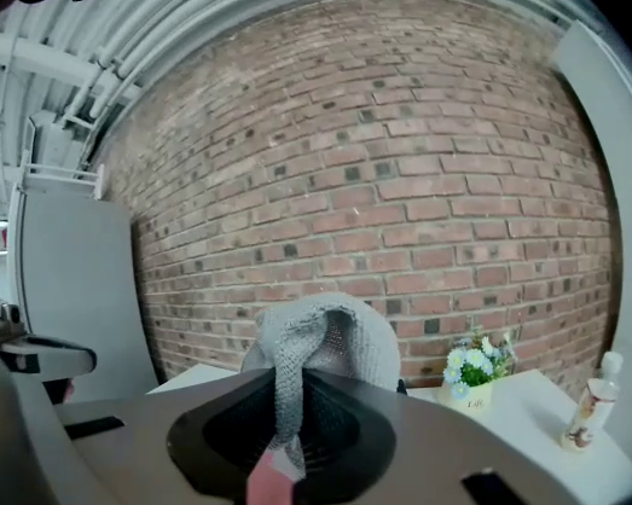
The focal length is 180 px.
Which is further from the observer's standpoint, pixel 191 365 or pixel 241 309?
pixel 191 365

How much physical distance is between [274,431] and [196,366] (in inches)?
28.62

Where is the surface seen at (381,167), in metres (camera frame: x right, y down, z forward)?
(0.173, -0.225, 0.462)

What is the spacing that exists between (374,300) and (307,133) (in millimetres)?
506

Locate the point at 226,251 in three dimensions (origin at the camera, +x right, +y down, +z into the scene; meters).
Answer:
(-0.291, -0.007, 0.552)

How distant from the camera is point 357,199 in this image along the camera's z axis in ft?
1.553

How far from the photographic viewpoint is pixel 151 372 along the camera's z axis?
0.541m

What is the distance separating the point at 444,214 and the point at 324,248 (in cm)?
32.3

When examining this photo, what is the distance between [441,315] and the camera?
41.9cm

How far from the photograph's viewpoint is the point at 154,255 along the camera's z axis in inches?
25.30

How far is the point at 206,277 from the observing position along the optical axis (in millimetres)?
570

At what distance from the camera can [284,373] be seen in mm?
81

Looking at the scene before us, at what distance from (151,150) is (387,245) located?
1.160m

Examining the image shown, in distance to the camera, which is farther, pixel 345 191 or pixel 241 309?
pixel 241 309

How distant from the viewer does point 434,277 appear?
16.87 inches

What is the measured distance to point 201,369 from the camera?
1.720 feet

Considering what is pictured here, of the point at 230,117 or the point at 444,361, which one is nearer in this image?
the point at 444,361
